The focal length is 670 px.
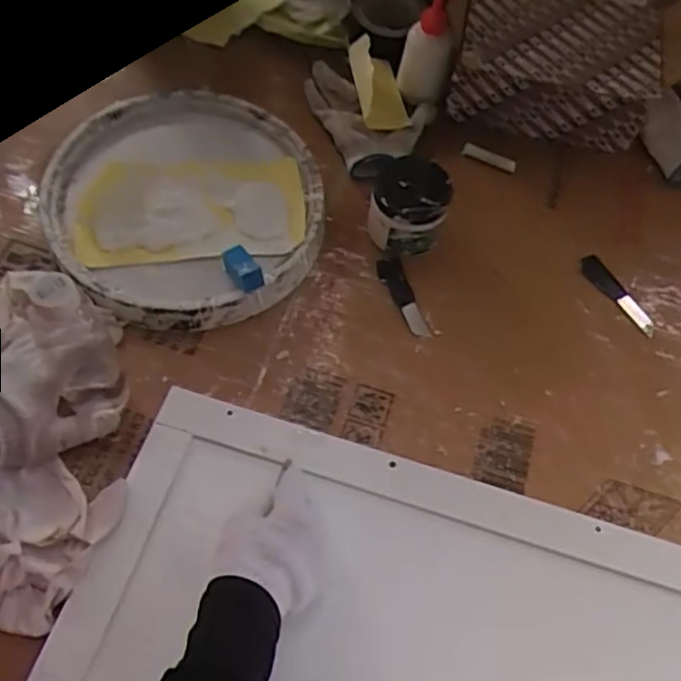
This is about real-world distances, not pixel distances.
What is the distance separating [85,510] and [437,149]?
558 millimetres

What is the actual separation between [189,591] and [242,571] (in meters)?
0.090

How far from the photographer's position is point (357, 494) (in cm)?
59.8

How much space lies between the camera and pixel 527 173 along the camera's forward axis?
0.773m

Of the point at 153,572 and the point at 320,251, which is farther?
the point at 320,251

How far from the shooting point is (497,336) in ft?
2.196

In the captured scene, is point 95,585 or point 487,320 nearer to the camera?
point 95,585

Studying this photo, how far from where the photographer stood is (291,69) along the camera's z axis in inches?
33.53

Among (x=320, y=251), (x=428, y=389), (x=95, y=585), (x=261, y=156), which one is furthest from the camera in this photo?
(x=261, y=156)

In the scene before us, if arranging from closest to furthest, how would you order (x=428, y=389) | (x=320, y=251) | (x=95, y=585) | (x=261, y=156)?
(x=95, y=585)
(x=428, y=389)
(x=320, y=251)
(x=261, y=156)

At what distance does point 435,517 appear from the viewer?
1.943 feet

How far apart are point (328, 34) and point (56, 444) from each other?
2.167ft

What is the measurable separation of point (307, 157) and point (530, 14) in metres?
0.279

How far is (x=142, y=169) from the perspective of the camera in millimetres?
792

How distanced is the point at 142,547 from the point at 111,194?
1.315 feet

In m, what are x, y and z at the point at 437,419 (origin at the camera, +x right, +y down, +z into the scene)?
(0.093, 0.076, 0.644)

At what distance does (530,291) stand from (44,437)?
499mm

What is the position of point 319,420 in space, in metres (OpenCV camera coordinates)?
(-0.020, 0.076, 0.633)

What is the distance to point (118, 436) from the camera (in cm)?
62.5

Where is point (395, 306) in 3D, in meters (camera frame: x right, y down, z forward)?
(0.057, -0.035, 0.695)

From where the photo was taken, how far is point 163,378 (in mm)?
654

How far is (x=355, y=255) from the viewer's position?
732 millimetres
